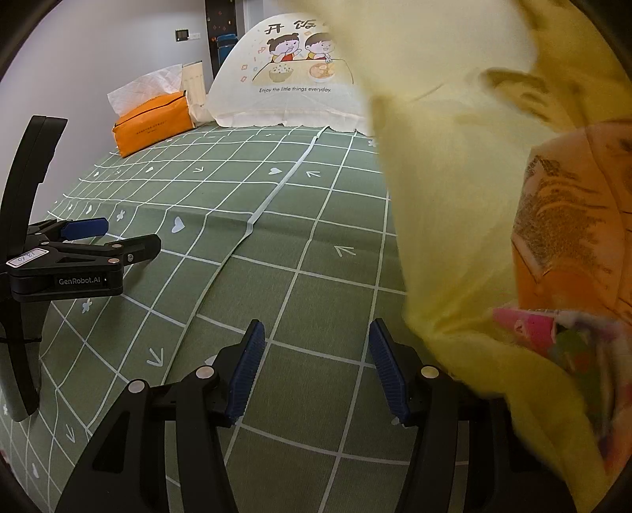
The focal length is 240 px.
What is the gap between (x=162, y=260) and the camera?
0.161m

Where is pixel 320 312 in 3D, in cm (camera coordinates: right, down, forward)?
(0.3, 2.7, 13.5)

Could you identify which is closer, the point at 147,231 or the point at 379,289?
the point at 379,289

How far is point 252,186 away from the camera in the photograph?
213mm

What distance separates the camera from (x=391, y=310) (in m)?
0.135

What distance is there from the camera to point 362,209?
7.49 inches

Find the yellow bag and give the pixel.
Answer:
[466, 178]

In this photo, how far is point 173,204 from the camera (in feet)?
0.658

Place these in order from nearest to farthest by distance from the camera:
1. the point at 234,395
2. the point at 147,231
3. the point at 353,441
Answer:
the point at 234,395 → the point at 353,441 → the point at 147,231

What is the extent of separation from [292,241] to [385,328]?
92mm

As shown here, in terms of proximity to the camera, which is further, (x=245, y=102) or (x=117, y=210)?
(x=245, y=102)

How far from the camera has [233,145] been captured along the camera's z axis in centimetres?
28.1

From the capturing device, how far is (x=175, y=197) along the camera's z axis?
0.209 metres

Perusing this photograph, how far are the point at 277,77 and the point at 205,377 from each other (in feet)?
1.364

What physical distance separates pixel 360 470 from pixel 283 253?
0.137 meters

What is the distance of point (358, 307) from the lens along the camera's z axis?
13.7cm

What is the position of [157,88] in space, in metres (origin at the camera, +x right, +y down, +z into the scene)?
(-0.287, -0.318, 0.283)

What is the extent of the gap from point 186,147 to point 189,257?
0.240 metres
